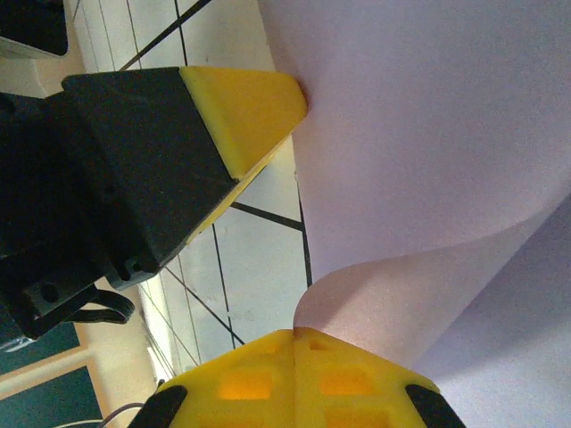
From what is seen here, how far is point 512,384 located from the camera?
0.085 metres

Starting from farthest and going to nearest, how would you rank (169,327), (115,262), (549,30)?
(169,327)
(115,262)
(549,30)

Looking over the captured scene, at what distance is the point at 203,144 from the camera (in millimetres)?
98

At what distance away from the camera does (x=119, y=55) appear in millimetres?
326

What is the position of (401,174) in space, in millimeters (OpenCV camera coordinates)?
(32, -12, 97)

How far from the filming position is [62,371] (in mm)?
636

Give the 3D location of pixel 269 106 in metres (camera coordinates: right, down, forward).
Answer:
(-0.005, -0.034, 0.108)

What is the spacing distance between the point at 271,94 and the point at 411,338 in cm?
8.7

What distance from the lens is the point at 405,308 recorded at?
107 mm

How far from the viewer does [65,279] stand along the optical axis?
104 mm

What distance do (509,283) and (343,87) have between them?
6.9 centimetres

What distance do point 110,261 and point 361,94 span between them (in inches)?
3.65

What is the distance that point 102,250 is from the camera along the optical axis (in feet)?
0.363

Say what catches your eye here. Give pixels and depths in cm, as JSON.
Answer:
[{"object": "sheet", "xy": [428, 160], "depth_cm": 8.9}]

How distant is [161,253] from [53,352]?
0.682 metres

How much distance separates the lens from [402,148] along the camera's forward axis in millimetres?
95

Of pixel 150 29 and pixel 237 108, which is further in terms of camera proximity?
pixel 150 29

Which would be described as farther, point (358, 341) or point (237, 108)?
point (358, 341)
